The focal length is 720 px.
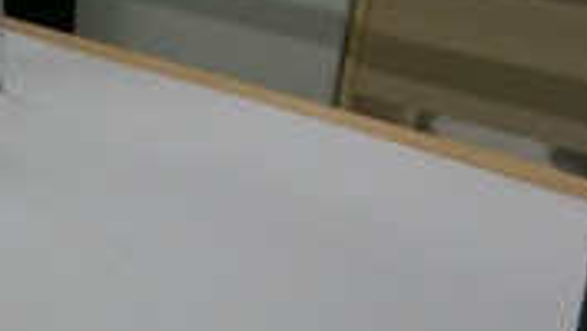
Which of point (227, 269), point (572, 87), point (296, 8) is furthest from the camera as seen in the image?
point (296, 8)

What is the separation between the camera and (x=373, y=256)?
1.078ft

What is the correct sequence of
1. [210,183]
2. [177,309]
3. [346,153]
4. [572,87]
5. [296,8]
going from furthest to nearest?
[296,8] > [572,87] > [346,153] > [210,183] > [177,309]

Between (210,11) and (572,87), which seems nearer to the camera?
(572,87)

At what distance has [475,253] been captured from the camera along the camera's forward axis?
0.348 m

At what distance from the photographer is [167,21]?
1767 mm

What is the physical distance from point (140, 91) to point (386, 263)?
242 mm

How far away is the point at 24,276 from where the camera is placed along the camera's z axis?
0.270 meters

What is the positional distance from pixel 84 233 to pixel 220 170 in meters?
0.103

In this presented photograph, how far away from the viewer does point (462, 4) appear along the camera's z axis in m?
1.494

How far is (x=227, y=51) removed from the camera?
1719 millimetres

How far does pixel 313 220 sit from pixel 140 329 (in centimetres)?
12.4

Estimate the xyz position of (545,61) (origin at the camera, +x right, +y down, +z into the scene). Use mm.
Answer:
(461, -191, 1464)

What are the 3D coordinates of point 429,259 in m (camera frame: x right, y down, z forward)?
(0.059, 0.043, 0.335)

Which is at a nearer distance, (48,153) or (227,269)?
(227,269)

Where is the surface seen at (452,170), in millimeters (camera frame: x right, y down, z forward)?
(90, 4, 439)

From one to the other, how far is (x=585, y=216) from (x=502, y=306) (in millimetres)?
118

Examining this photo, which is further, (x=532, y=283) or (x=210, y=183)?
(x=210, y=183)

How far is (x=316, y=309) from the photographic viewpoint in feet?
0.927

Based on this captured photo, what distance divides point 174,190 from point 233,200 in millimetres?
31

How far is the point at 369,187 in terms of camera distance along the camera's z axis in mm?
399

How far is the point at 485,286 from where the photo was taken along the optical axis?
322mm

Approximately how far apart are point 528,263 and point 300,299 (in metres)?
0.119
